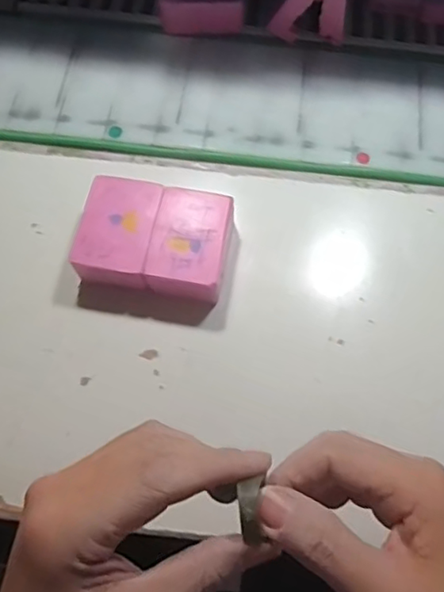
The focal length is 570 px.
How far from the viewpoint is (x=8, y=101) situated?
0.454 m

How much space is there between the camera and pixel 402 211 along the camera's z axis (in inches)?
16.72

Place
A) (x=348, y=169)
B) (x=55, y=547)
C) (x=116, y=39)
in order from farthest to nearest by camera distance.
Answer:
1. (x=116, y=39)
2. (x=348, y=169)
3. (x=55, y=547)

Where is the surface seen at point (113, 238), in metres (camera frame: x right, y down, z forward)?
(-0.071, -0.039, 0.382)

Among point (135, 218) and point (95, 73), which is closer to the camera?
point (135, 218)

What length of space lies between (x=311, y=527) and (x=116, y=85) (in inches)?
14.58

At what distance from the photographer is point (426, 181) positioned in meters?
0.429

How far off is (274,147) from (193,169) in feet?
0.214

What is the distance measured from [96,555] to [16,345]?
8.33 inches

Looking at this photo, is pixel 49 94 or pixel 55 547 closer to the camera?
pixel 55 547

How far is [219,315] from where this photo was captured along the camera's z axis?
1.307ft

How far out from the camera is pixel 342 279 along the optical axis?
40.5 cm

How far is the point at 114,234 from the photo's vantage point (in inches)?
15.07

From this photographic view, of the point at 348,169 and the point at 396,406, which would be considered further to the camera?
the point at 348,169

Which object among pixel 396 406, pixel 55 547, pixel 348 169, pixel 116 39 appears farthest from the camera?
pixel 116 39

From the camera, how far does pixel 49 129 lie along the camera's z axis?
44.6 centimetres

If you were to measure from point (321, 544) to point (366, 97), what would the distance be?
355 millimetres

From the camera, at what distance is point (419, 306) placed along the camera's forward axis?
0.398 metres

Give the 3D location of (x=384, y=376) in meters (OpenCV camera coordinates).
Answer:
(0.110, 0.054, 0.384)

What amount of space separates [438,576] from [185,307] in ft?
0.782

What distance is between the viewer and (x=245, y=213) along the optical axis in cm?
41.8

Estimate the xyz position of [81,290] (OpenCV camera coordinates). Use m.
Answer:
(-0.097, -0.005, 0.409)

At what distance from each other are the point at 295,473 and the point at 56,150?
12.70 inches
